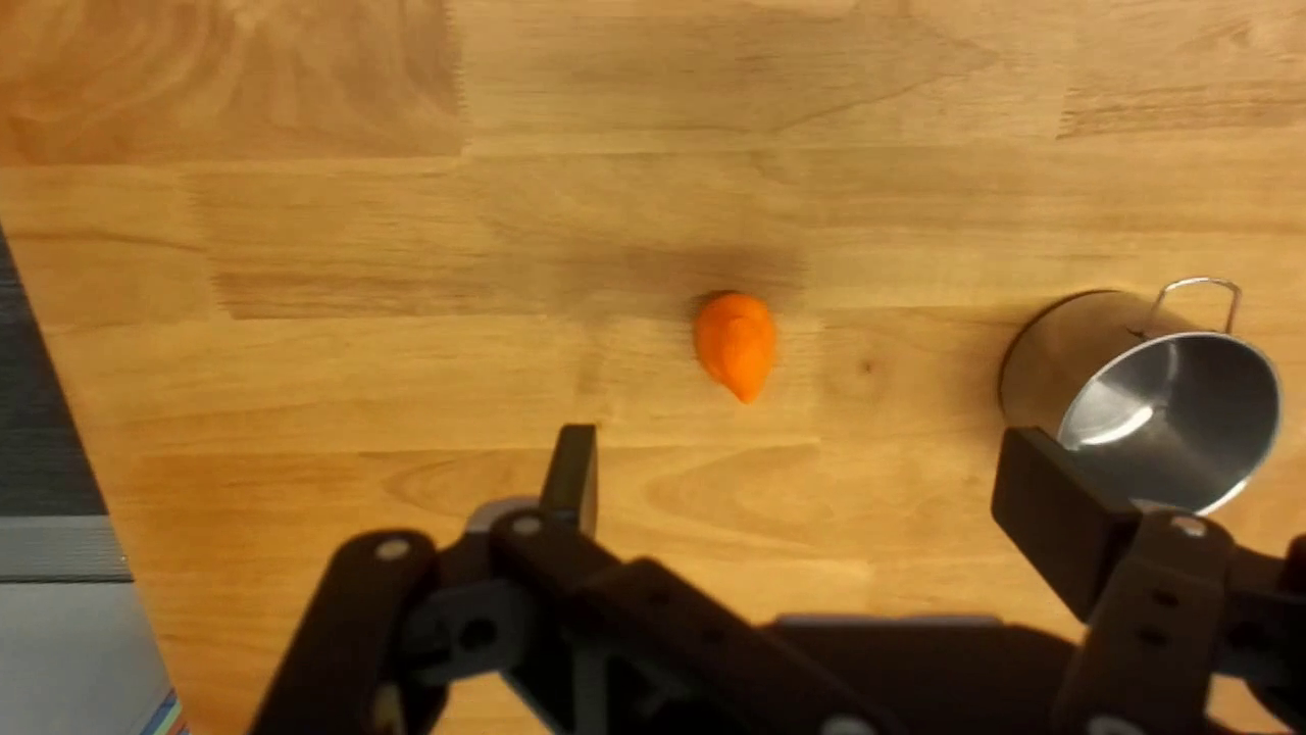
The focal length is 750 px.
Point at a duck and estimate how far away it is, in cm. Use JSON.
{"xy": [736, 346], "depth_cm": 33.8}
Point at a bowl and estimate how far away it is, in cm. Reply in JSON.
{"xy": [1071, 343], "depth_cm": 33.5}
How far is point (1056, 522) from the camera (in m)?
0.14
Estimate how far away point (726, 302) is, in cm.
35.4
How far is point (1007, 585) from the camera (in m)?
0.44
